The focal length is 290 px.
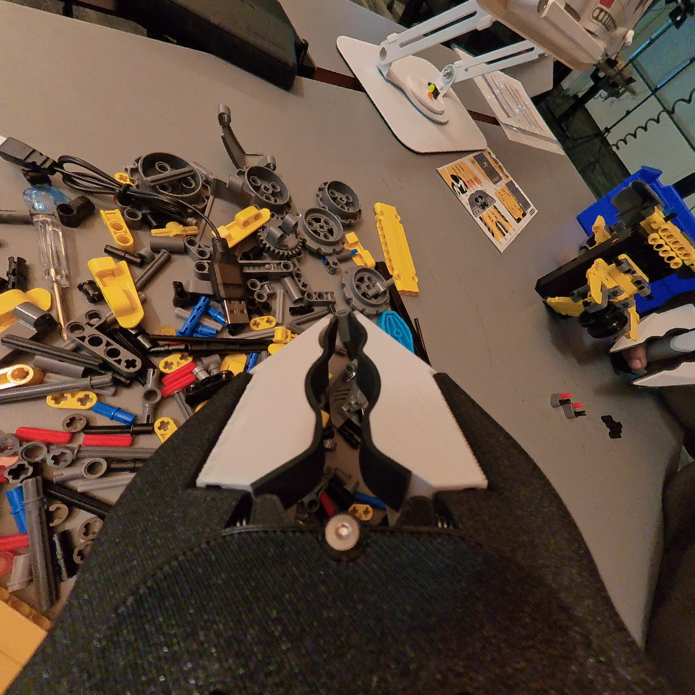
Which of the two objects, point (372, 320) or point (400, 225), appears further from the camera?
point (400, 225)

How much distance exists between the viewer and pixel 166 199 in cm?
14.7

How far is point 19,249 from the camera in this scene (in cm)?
13.1

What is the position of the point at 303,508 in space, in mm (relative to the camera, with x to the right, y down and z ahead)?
(-22, 80, 145)

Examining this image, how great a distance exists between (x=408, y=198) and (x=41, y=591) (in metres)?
0.350

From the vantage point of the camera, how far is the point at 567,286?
0.345m

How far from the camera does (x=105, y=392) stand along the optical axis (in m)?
0.125

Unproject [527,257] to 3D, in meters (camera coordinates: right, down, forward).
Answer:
(0.240, -0.120, 0.389)

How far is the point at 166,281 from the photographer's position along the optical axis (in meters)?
0.156

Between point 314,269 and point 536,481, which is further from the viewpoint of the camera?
point 314,269

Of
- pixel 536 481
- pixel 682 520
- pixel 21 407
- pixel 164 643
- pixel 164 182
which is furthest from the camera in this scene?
pixel 682 520

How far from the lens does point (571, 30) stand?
26.0cm

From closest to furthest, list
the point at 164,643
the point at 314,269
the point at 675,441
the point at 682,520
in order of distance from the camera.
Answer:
the point at 164,643, the point at 314,269, the point at 682,520, the point at 675,441

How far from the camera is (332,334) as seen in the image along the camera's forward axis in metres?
0.121

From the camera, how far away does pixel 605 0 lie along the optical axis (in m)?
0.274

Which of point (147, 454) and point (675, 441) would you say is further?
point (675, 441)

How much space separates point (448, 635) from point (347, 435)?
13.1 centimetres

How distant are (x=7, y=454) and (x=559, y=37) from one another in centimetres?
47.2

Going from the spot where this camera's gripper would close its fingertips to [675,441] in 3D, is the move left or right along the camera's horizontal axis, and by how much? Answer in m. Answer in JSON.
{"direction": "right", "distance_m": 0.464}

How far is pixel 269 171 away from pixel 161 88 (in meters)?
0.092

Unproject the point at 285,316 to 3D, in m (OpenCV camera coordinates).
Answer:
(-0.039, -0.020, 0.183)

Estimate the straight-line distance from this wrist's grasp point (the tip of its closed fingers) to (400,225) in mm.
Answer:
154

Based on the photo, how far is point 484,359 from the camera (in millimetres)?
266

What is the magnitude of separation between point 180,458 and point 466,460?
2.66 inches

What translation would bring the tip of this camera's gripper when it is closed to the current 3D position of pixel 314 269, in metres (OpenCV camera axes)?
(-0.023, -0.041, 0.055)

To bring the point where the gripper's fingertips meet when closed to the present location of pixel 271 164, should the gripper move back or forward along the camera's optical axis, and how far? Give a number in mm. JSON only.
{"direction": "forward", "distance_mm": 55}

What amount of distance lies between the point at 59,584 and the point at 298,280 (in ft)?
0.555
